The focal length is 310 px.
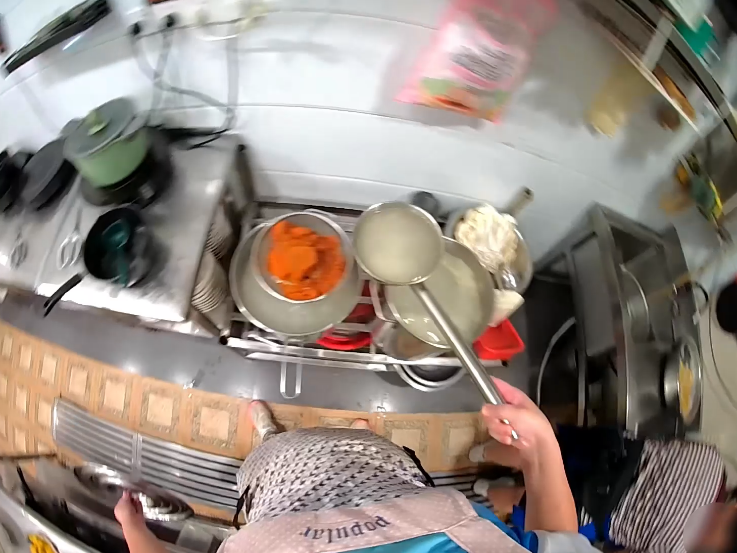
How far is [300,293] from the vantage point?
2.708 feet

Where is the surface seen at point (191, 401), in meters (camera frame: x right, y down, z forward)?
(-0.811, 0.587, 1.192)

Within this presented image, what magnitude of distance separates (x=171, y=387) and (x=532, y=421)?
4.872 ft

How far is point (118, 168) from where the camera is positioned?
587 millimetres

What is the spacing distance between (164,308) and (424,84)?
794mm

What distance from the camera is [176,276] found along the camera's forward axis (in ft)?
2.124

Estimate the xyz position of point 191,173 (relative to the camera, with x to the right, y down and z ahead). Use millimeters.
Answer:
(-518, -311, 777)

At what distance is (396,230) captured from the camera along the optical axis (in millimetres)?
523

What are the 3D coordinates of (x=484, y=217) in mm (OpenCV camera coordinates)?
(441, -221, 1105)

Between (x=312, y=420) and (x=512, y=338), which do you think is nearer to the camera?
(x=512, y=338)

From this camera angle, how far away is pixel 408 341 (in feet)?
4.622

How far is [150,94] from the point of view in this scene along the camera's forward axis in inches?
23.88

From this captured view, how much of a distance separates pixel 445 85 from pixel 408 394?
1326 millimetres

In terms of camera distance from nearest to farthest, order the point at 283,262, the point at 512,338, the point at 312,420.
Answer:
the point at 283,262 < the point at 512,338 < the point at 312,420

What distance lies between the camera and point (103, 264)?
0.601 m

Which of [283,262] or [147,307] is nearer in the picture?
[147,307]

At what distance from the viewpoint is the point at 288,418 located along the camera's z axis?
1280mm

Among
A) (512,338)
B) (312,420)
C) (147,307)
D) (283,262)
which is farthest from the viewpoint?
(312,420)

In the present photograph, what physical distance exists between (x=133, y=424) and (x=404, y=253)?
4.951 feet

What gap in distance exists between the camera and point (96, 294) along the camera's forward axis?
1.924 ft

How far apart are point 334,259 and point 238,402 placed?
872 mm

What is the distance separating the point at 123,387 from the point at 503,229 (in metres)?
1.872

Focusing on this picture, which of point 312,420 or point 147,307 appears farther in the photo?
point 312,420
